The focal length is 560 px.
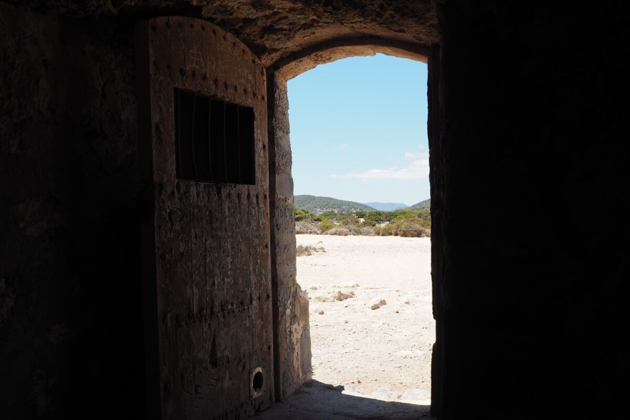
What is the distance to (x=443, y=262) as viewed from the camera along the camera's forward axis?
4.92 ft

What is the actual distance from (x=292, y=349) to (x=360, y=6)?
235cm

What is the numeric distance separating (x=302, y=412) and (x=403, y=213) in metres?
26.9

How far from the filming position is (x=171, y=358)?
2781 millimetres

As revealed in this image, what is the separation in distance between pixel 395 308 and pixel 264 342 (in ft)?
12.2

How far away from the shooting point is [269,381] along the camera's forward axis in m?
3.59

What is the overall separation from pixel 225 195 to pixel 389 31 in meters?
1.38

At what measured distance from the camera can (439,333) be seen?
9.98ft

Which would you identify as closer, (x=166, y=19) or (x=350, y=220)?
(x=166, y=19)

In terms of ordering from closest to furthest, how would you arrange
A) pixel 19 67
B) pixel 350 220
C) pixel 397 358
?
1. pixel 19 67
2. pixel 397 358
3. pixel 350 220

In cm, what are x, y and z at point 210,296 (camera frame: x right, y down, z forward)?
(-57, 48, 307)

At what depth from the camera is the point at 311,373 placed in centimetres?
434

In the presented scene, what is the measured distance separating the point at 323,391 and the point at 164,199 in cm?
205

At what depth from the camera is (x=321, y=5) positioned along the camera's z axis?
10.1ft

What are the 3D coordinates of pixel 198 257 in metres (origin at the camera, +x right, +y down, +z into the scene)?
(-0.63, 0.26, 2.99)

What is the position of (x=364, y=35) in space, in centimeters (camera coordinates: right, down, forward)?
(31, -111, 355)

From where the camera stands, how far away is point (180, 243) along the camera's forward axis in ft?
9.41

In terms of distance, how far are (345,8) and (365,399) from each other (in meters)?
2.57

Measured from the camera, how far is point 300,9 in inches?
123

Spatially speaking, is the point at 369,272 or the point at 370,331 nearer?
the point at 370,331

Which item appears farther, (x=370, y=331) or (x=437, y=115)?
(x=370, y=331)

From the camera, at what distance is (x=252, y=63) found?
11.5 feet

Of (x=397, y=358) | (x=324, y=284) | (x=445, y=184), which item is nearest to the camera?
(x=445, y=184)
